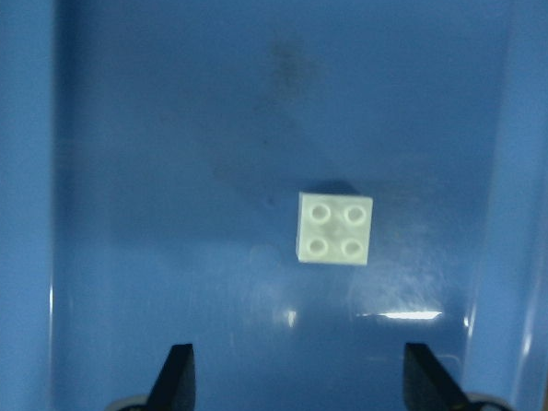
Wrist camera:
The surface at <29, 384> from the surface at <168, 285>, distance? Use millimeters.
roughly 86 mm

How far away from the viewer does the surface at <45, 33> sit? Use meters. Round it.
roughly 0.21 m

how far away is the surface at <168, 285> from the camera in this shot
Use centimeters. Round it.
roughly 23 cm

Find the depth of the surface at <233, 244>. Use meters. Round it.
roughly 0.23 m

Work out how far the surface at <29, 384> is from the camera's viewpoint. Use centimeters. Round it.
roughly 22 cm

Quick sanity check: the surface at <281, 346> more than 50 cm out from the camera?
no

